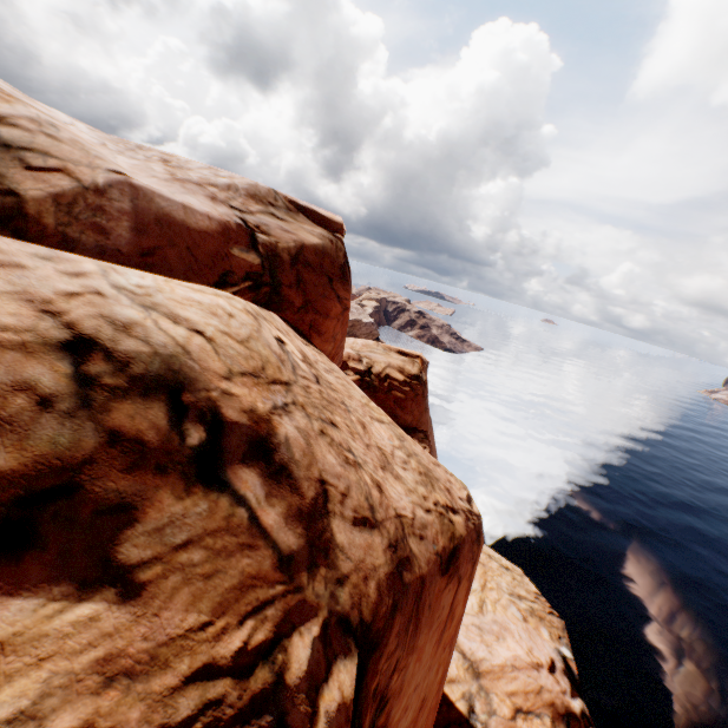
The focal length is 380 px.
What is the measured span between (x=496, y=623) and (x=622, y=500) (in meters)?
58.9

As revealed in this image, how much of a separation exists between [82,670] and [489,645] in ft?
48.0

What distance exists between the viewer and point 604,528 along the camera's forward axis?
5082 cm

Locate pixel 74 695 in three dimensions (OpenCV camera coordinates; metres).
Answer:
(-1.76, 2.02, 2.32)

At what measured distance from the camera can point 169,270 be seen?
773cm

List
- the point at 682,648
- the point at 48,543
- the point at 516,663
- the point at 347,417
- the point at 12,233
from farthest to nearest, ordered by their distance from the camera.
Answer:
the point at 682,648, the point at 516,663, the point at 347,417, the point at 12,233, the point at 48,543

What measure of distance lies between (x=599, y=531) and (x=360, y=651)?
191ft

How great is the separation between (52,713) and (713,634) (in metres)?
56.9

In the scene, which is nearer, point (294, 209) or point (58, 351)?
point (58, 351)

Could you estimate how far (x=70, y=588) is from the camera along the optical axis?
8.79 feet

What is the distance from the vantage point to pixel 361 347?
31.1m

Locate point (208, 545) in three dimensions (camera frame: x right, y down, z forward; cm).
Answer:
(-144, 168, 350)

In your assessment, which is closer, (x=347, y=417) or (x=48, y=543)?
(x=48, y=543)

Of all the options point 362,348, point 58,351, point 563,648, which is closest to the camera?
point 58,351

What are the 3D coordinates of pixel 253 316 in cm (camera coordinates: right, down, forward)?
(-207, -88, 705)

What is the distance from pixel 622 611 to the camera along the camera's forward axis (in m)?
37.6

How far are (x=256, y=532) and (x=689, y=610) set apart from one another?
2217 inches

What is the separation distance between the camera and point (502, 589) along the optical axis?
15471 mm

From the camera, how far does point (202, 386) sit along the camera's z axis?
4.23 meters

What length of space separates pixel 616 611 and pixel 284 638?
157 ft

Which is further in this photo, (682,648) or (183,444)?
(682,648)

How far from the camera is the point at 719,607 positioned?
4176 centimetres

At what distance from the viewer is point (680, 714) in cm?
2922
